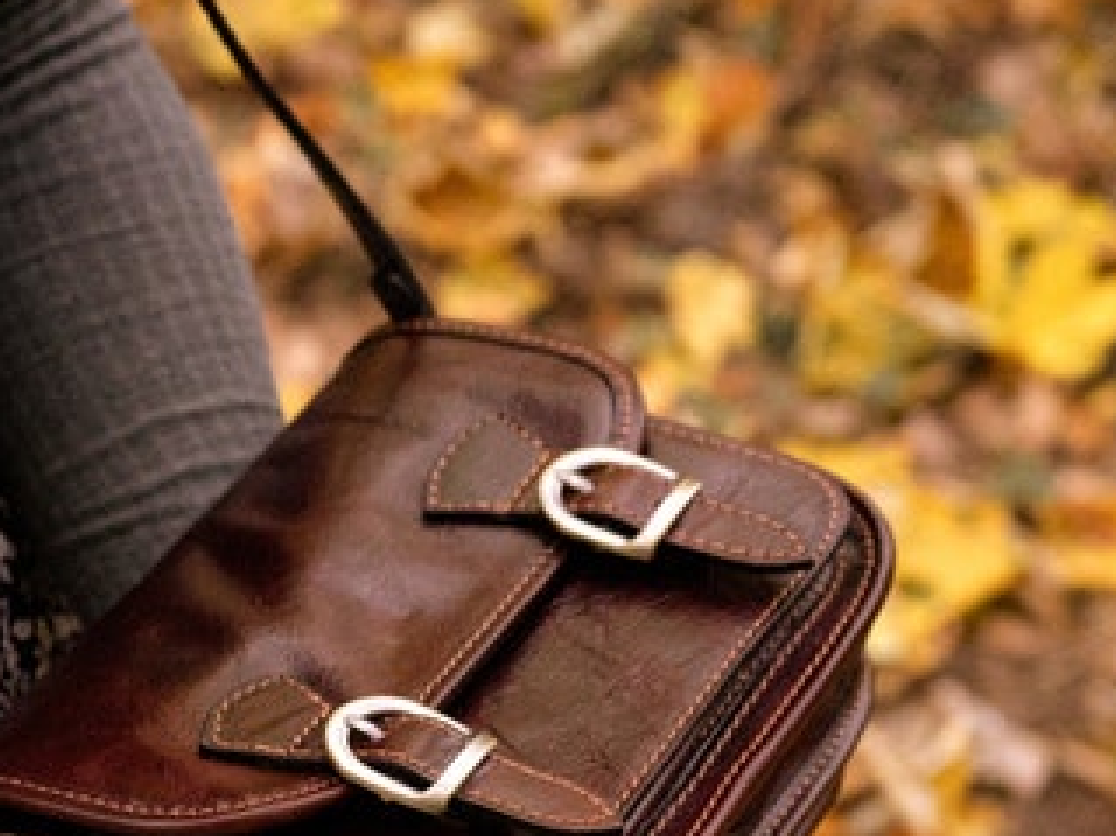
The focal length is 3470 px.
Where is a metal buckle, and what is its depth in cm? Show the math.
Location: (592, 529)
Edges: (537, 484), (683, 512)
Apparent size = sqrt((683 - 537)**2 + (512 - 484)**2) = 149 px
Real size ~ 3.3 cm
Depth = focal length * real size / apparent size = 3470 * 3.3 / 149 = 76.9 cm
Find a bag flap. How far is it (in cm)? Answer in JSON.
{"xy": [404, 603], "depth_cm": 74.4}
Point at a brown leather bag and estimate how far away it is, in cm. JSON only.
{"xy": [432, 753], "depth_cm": 70.0}
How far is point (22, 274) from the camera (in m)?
0.83
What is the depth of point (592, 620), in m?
0.74
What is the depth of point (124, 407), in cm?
82.7
